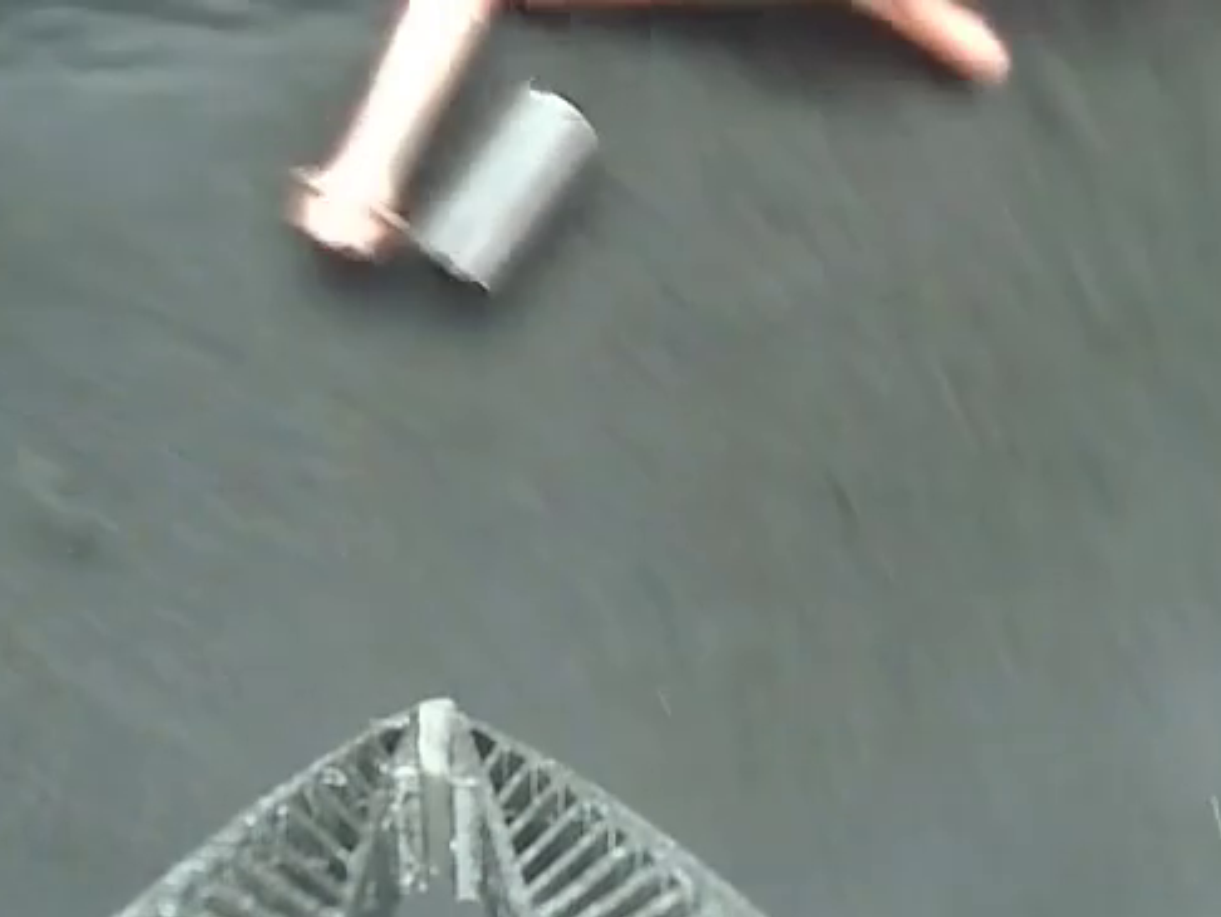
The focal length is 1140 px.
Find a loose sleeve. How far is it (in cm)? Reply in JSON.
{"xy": [511, 187], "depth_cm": 20.7}
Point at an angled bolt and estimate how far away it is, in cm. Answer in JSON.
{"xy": [385, 139], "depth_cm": 19.9}
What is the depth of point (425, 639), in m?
0.232
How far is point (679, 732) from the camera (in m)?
0.239
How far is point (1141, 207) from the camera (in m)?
0.221
